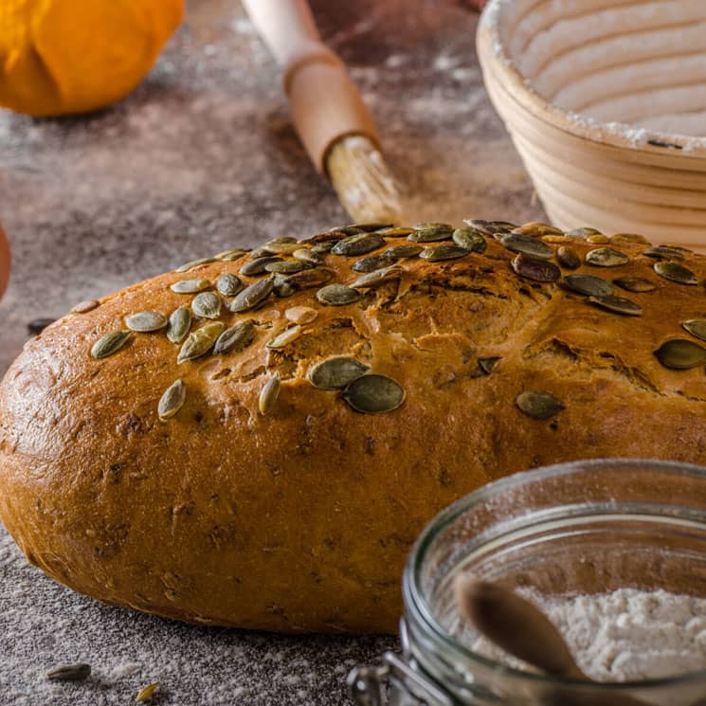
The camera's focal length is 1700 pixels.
Query: What's the real length of the scattered pumpkin seed at (373,394), longest dimension? Use inches.
Result: 0.6 inches
Query: how wide would u say the scattered pumpkin seed at (373,394) is
Use inches.
Result: 0.4 inches
Query: From the camera, how far is the scattered pumpkin seed at (373,394)?
a) 7.9 inches
b) 15.6 inches
Result: b
Query: Wider than 2 inches? I mean the pastry brush bristles at (363,180).
a) Yes
b) No
Result: b
